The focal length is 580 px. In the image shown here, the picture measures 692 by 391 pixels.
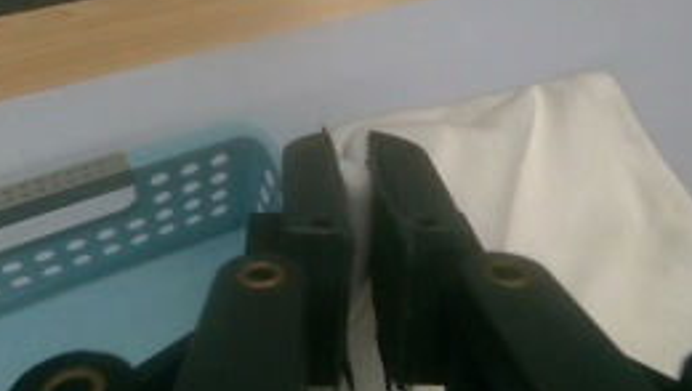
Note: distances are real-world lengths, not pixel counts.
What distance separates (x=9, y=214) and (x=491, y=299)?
22.1 centimetres

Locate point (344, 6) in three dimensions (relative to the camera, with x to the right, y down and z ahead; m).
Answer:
(-0.002, -0.157, 0.472)

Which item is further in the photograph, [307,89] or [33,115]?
[307,89]

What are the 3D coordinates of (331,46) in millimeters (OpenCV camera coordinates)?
(-11, -110, 419)

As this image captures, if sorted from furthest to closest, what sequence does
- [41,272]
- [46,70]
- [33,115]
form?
[46,70] > [33,115] > [41,272]

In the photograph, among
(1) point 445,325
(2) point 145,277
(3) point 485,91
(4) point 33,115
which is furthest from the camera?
(3) point 485,91

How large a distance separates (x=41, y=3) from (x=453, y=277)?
1.323 m

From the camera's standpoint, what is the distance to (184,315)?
0.300 meters

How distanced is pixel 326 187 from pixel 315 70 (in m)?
0.324

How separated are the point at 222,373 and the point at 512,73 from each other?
1.395ft

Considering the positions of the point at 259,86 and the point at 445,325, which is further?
the point at 259,86

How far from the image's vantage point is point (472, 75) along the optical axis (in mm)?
434

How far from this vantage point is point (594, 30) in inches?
19.29

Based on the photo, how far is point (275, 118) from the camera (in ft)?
1.238

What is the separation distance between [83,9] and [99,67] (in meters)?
0.061

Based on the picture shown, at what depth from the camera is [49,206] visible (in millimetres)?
236

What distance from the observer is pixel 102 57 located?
39.5cm

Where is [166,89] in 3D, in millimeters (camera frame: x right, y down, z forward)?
(-119, -70, 369)

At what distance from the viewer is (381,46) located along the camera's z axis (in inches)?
16.90

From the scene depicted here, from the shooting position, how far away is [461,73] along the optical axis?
0.433m

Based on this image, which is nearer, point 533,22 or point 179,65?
point 179,65

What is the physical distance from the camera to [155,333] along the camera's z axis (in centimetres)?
29.3

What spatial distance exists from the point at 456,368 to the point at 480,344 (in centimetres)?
1.1
